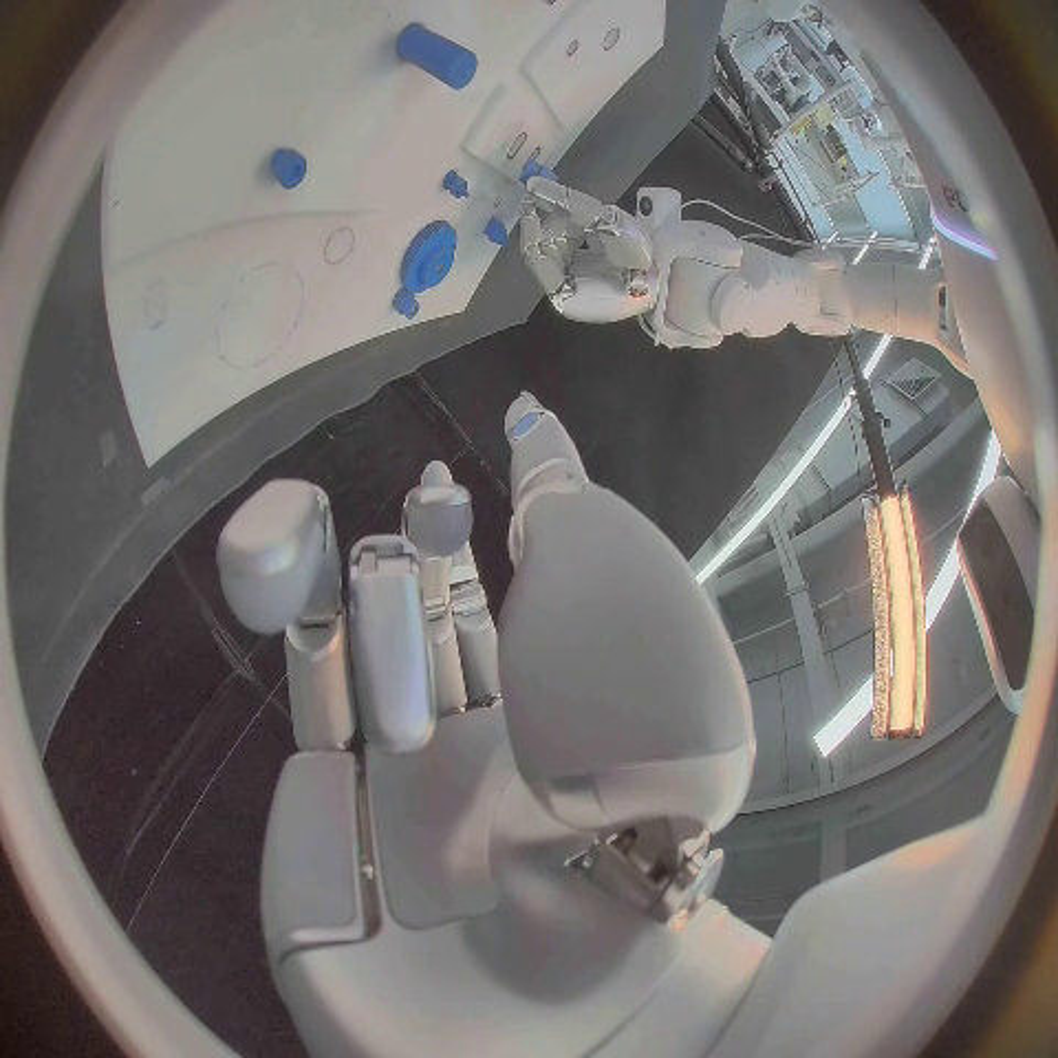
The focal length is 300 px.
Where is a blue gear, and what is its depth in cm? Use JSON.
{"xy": [430, 254], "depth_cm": 20.7}
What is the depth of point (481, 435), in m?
0.873
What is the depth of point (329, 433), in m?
0.617
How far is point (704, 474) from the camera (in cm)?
99.9
